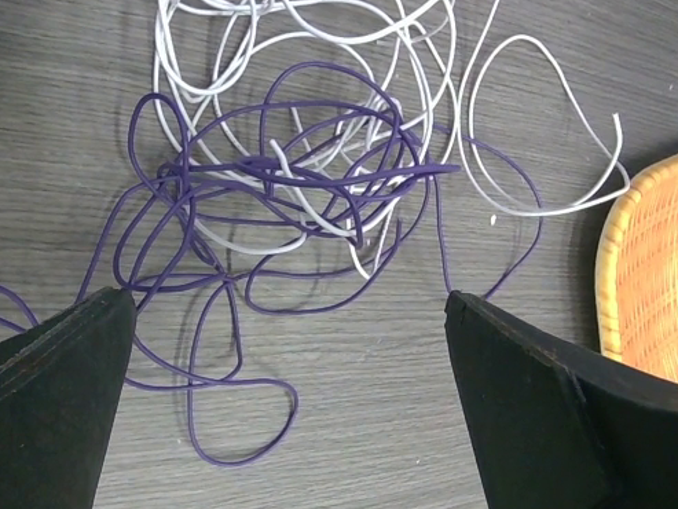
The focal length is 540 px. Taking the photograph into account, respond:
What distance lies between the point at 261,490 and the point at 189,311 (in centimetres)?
9.2

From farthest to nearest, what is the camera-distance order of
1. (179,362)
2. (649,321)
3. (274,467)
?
(649,321), (274,467), (179,362)

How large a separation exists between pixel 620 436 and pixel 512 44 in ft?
0.834

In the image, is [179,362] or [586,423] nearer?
[586,423]

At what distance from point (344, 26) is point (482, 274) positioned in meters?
0.146

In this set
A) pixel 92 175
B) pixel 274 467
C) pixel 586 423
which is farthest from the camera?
pixel 274 467

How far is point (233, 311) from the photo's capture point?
0.224 meters

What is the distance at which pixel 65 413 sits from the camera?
0.102 metres

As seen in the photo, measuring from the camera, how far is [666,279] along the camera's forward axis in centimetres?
37.5

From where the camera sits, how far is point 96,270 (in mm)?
195

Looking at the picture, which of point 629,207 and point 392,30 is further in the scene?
point 629,207

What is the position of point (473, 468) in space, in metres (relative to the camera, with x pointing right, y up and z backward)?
(0.076, -0.121, -0.314)

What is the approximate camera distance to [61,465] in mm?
101

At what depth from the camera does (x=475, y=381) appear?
0.424 feet

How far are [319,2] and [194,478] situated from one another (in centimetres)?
20.8

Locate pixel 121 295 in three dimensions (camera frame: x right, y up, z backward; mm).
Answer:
(-57, -11, -138)

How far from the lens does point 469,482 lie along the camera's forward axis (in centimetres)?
31.4

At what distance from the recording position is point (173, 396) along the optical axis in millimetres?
217

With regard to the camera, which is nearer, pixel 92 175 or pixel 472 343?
pixel 472 343

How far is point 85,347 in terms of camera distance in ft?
0.368

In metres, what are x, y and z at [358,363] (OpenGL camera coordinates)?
(0.009, -0.052, -0.262)
